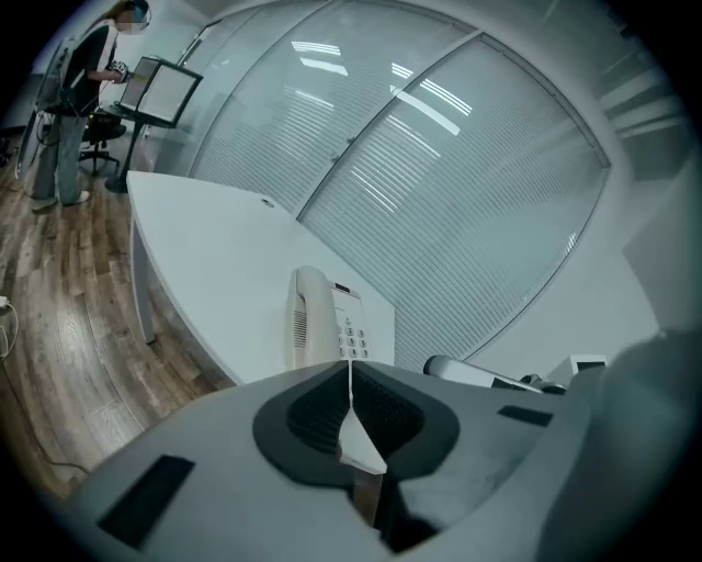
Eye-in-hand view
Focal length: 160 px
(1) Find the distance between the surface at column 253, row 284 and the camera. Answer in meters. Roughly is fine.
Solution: About 0.27 meters.
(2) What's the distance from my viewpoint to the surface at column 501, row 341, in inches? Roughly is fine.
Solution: About 23 inches.
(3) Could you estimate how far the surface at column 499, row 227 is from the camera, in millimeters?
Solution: About 531 millimeters.
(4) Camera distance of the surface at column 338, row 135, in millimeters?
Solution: About 592 millimeters.
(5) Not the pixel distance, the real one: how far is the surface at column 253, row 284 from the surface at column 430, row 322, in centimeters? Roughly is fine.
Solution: About 70 centimeters.
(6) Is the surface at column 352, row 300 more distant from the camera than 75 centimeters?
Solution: No.
